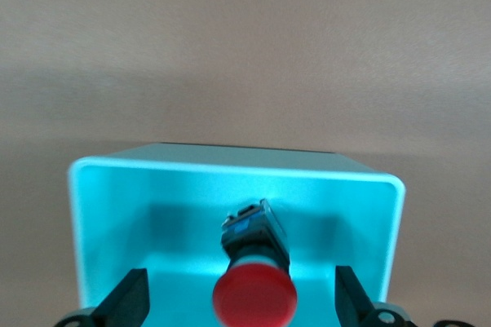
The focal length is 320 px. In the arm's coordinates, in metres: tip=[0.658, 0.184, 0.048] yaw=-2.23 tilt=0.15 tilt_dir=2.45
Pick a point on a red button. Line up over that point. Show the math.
Red button: at (254, 298)
Going straight down, the gripper lands at: (243, 274)
Error right in the picture: about 0.007 m
Error up in the picture: about 0.008 m (as if seen from straight overhead; perspective puts the point's pixel below the landing spot)
Picture right, in the arm's axes = (cos(yaw), sin(yaw)) = (cos(-2.23), sin(-2.23)) = (-0.612, -0.790)
Picture up, in the arm's axes = (-sin(yaw), cos(yaw)) = (0.790, -0.612)
Move = error right * picture right + error up * picture up = 0.007 * (-0.612, -0.790) + 0.008 * (0.790, -0.612) = (0.002, -0.010) m
Target = tip + move = (0.658, 0.184) + (0.002, -0.010) = (0.660, 0.174) m
Distance to move = sqrt(0.002^2 + (-0.010)^2) = 0.010 m
Already lined up (within 0.02 m)? 0.010 < 0.02, so yes
